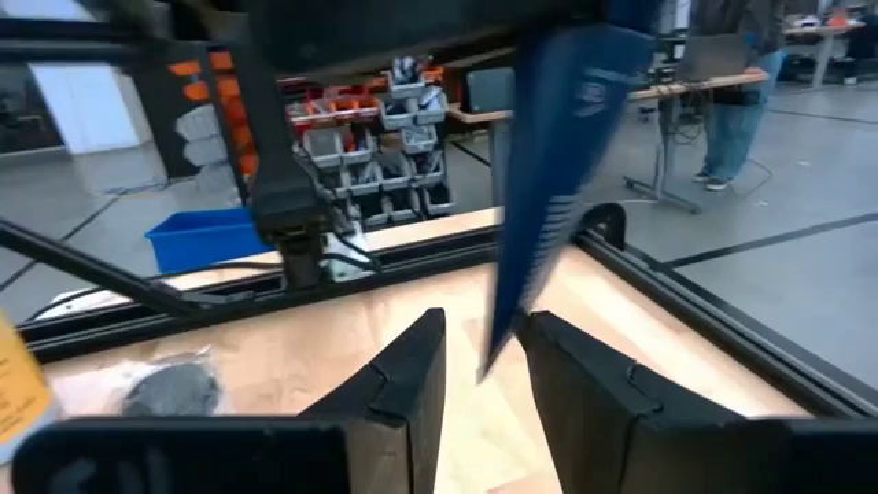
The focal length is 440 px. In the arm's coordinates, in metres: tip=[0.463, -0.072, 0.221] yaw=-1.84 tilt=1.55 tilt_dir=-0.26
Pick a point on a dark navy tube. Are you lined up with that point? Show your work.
Dark navy tube: pixel (557, 179)
Spot straight below the gripper: (484, 324)
Gap right in the image: about 0.018 m
Gap up in the image: about -0.003 m
Image right, in the arm's axes = (cos(yaw), sin(yaw)) = (cos(-1.84), sin(-1.84)) = (-0.266, -0.964)
Image up, in the arm's axes = (-sin(yaw), cos(yaw)) = (0.964, -0.266)
Move = gap right * image right + gap up * image up = 0.018 * (-0.266, -0.964) + (-0.003) * (0.964, -0.266) = (-0.008, -0.017) m
Goal = tip + move = (0.463, -0.072) + (-0.008, -0.017) = (0.455, -0.089) m
Distance to move = sqrt((-0.008)^2 + (-0.017)^2) = 0.019 m
Lined up (within 0.02 m)? 0.019 < 0.02, so yes
